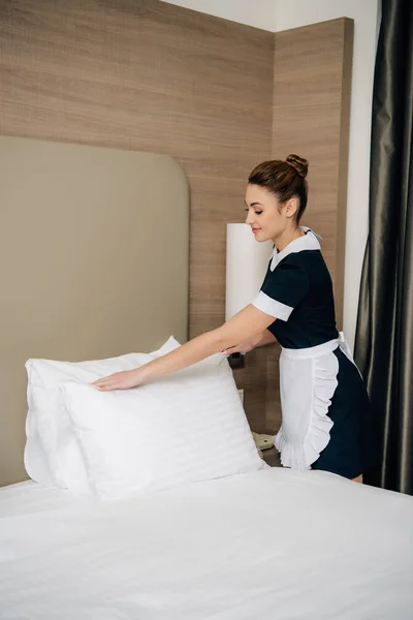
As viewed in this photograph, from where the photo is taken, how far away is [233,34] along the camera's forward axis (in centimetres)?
332

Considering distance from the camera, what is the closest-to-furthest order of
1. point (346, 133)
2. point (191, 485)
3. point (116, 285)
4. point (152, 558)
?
1. point (152, 558)
2. point (191, 485)
3. point (116, 285)
4. point (346, 133)

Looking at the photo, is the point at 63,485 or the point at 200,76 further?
the point at 200,76

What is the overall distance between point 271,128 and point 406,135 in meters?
0.71

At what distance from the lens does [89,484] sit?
2.31 m

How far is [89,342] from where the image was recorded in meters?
2.72

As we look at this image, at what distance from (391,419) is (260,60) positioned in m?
1.64

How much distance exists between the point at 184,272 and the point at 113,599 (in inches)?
62.7

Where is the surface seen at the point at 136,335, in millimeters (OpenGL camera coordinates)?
(-255, -93, -2877)

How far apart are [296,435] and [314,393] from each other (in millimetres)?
164

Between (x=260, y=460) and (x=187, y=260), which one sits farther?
(x=187, y=260)

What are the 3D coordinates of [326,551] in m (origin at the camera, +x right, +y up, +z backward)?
(0.30, -0.59, -1.93)

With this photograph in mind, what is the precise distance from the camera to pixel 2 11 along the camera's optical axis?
254cm

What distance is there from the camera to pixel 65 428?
2424 mm

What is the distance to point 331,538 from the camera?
2004 mm

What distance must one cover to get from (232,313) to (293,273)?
671 mm

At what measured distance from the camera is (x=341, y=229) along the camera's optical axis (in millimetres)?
3346

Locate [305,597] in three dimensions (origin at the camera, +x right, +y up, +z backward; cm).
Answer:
(21, -62, -169)

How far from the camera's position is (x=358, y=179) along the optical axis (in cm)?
333

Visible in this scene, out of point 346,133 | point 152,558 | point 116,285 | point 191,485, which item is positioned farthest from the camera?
point 346,133

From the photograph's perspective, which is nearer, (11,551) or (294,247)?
(11,551)

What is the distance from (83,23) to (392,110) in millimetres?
1229

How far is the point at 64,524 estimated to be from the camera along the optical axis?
209 centimetres
